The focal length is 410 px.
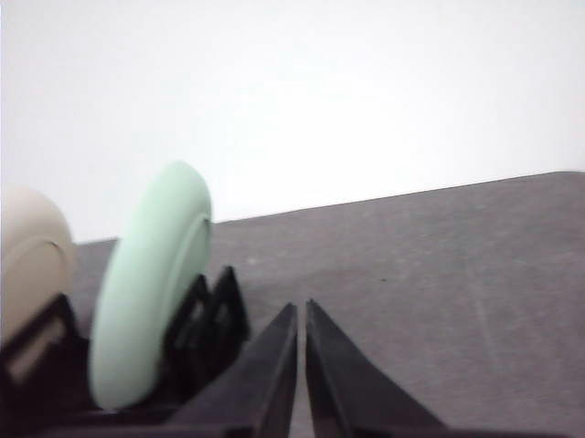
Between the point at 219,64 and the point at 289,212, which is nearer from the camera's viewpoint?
the point at 219,64

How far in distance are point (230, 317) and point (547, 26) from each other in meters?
0.638

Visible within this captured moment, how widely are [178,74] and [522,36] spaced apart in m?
0.546

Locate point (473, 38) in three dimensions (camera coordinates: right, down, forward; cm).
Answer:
(27.0, -27.9, 64.6)

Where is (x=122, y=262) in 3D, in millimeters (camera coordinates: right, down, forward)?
(-108, 27, 251)

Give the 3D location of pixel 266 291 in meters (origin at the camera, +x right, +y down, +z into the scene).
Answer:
(-0.041, 0.089, 0.496)

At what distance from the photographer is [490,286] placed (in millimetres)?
425

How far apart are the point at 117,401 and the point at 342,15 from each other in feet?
1.955

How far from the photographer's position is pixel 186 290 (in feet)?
1.092

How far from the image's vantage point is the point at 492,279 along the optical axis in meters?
0.437

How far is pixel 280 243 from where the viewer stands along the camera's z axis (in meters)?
0.628

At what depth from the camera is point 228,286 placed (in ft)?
1.260

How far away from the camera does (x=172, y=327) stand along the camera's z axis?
0.300 meters

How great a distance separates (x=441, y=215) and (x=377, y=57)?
0.891 ft

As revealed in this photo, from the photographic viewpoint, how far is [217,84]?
687 mm

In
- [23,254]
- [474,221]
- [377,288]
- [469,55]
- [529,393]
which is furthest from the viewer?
[469,55]

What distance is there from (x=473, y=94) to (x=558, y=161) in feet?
0.627

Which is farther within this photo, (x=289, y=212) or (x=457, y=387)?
(x=289, y=212)

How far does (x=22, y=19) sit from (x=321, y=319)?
30.70 inches

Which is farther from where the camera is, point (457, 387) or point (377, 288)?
point (377, 288)

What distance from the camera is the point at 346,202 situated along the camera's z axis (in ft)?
2.461

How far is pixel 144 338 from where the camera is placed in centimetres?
27.1

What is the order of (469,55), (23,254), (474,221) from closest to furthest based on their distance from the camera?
1. (23,254)
2. (474,221)
3. (469,55)
